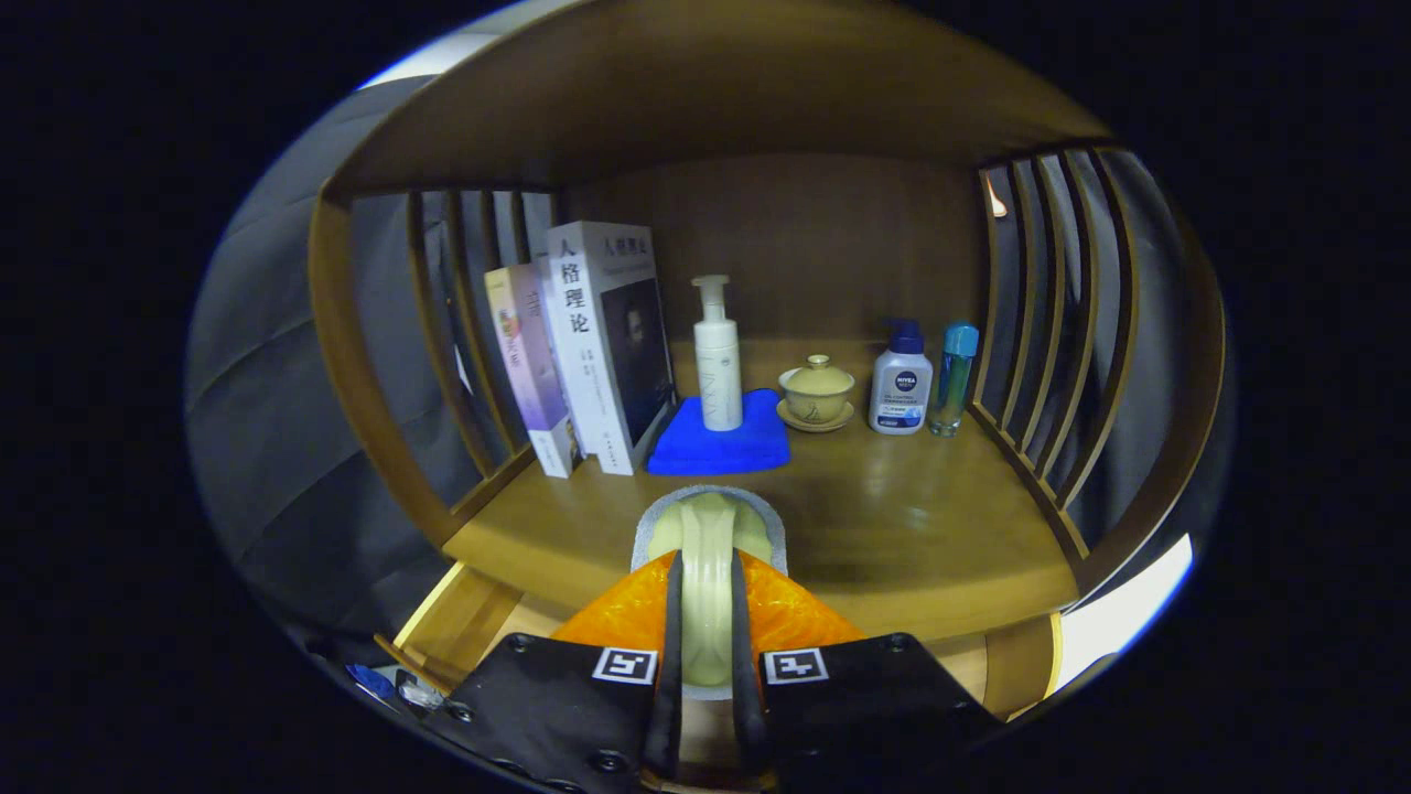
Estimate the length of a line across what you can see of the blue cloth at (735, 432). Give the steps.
True size ≈ 13.0 cm
Edges: (659, 441), (783, 427)
Size in the image = √((783 − 659)² + (441 − 427)²) = 125 px
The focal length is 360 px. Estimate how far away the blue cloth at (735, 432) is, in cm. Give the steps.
Depth = focal length × true size / size in the image = 360 × 13.0 / 125 = 37.4 cm
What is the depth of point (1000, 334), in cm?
29.9
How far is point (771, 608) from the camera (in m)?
0.093
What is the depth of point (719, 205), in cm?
36.0
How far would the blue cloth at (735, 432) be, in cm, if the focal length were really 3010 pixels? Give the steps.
Depth = focal length × true size / size in the image = 3010 × 13.0 / 125 = 313.0 cm
